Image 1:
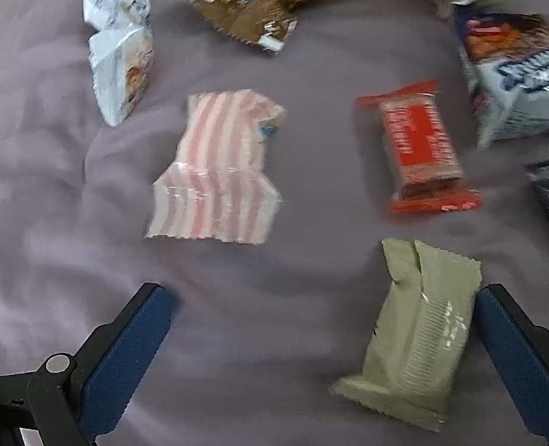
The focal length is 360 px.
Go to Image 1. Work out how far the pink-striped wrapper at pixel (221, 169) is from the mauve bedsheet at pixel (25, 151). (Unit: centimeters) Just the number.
14.2
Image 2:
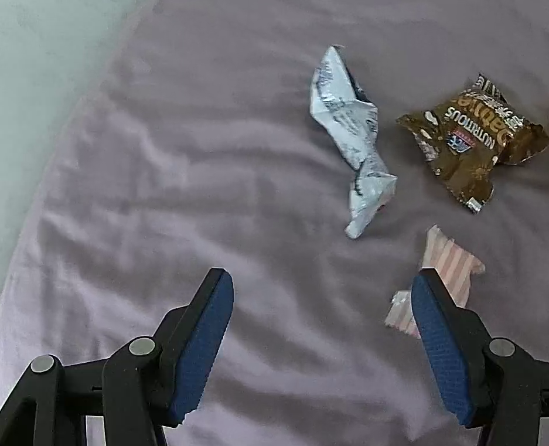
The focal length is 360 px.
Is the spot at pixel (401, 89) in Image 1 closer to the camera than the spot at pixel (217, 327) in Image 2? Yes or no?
No.
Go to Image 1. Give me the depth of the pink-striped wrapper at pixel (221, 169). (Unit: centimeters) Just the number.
13.4
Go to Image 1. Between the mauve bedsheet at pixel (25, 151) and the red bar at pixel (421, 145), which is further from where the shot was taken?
mauve bedsheet
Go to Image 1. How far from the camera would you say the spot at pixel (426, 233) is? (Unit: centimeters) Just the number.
13.7
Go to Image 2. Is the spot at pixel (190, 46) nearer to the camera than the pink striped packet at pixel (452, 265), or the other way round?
pink striped packet at pixel (452, 265)
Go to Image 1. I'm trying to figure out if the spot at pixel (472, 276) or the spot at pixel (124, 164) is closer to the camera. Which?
spot at pixel (472, 276)
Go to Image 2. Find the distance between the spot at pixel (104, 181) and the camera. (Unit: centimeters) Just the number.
28.0
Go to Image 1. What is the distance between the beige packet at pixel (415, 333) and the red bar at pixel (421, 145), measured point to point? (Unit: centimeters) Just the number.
7.6
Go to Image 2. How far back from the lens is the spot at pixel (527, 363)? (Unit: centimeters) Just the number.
6.3
